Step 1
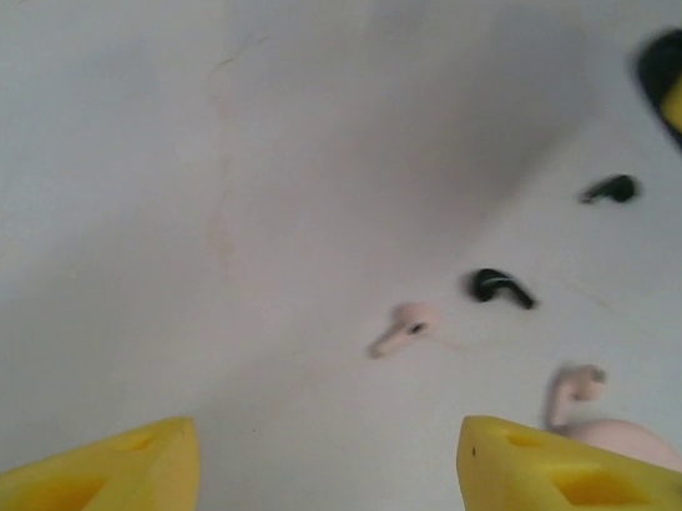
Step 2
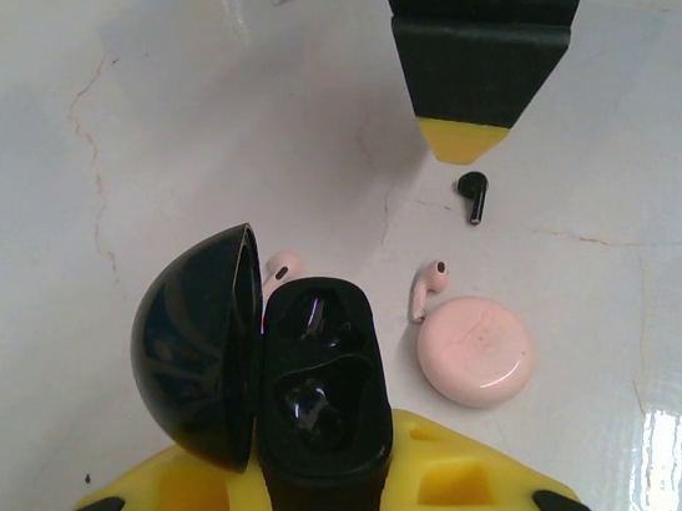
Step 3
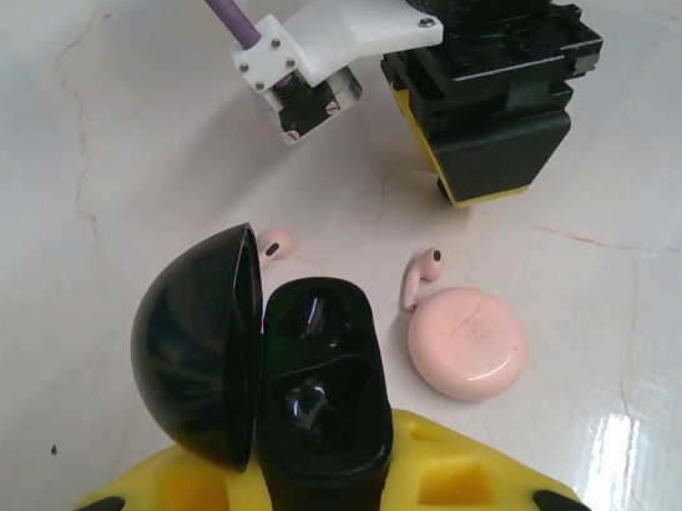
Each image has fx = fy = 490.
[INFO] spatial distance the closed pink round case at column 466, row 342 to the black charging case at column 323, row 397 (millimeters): 132
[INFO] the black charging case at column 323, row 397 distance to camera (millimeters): 83
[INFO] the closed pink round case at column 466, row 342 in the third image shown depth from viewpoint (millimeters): 202
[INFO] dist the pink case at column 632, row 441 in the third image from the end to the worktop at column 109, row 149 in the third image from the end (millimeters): 290
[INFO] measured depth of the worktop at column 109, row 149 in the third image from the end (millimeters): 275
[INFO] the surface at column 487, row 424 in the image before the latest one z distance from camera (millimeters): 210
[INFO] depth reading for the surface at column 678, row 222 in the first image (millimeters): 287
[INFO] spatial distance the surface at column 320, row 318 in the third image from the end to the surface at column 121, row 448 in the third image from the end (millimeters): 152
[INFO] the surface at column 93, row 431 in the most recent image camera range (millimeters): 192
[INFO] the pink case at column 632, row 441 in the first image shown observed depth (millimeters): 188
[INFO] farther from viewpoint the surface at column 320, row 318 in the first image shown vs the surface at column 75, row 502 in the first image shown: surface at column 320, row 318 in the first image shown
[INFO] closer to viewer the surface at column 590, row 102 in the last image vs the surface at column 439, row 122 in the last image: surface at column 439, row 122 in the last image
